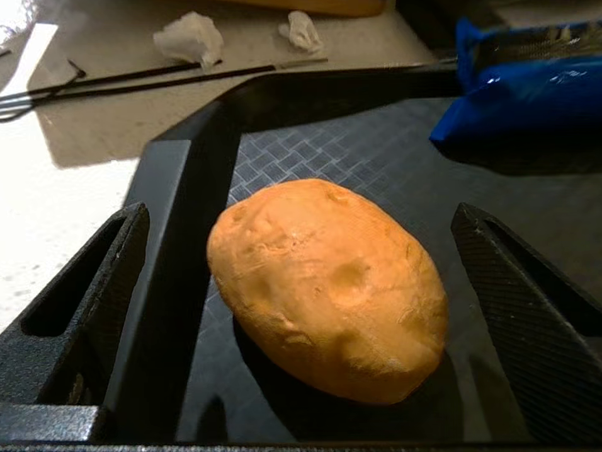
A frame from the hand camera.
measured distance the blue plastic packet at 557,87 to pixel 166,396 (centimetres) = 20.9
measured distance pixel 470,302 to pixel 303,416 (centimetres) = 8.3
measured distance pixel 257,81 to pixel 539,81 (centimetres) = 14.1
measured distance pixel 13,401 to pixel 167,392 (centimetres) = 9.9
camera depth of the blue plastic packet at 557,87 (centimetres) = 18.6
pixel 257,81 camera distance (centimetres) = 23.6
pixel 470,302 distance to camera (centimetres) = 17.5
